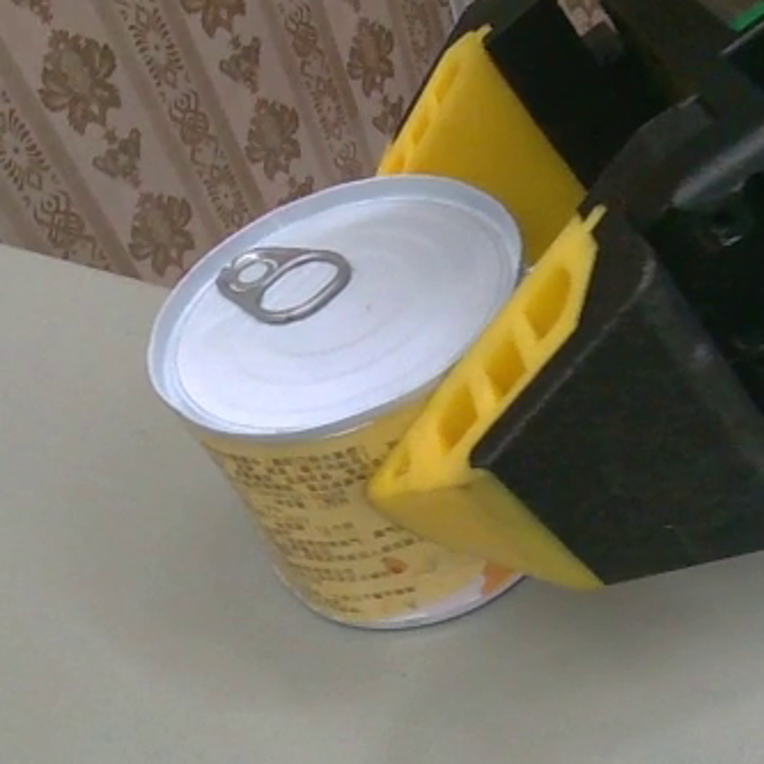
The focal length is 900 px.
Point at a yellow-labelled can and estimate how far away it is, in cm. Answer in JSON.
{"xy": [338, 326], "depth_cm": 16.5}
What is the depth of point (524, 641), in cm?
18.1
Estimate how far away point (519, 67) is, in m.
0.186
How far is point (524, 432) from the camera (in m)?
0.125
